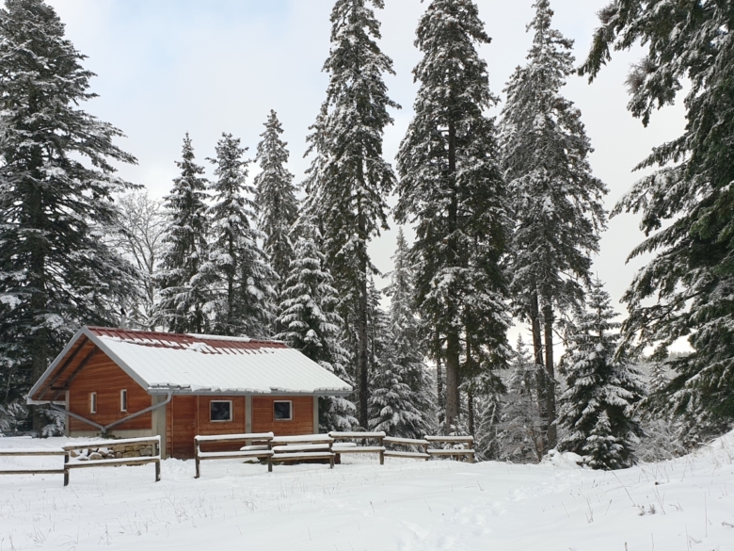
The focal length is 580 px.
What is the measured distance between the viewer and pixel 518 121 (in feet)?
90.1

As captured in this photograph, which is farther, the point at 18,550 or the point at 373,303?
the point at 373,303

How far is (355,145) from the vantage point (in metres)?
27.4

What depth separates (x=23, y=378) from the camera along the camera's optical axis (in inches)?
1038

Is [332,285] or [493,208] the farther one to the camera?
[332,285]

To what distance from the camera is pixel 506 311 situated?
928 inches

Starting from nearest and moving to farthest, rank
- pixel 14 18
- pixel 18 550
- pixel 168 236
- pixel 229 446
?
1. pixel 18 550
2. pixel 229 446
3. pixel 14 18
4. pixel 168 236

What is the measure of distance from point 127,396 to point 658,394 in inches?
718

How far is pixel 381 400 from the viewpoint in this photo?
3810 centimetres

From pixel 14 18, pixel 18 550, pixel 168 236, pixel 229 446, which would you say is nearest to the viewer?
pixel 18 550

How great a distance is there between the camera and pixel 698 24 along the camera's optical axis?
45.9 feet

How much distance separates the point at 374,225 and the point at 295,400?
936cm

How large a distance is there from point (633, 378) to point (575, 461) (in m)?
7.56

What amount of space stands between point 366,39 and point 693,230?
20073mm

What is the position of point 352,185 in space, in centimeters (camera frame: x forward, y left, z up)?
(2758, 72, 432)

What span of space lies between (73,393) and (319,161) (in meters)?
15.8

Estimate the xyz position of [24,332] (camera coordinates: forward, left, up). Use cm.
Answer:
(2537, 1551, -256)

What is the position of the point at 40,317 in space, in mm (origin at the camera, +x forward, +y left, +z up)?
(24697, 14367, -1862)

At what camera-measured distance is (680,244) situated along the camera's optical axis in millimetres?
14800

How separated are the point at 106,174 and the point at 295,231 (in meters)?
11.3

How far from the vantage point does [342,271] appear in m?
27.5

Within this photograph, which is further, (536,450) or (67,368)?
(536,450)

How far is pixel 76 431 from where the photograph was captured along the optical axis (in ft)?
78.3
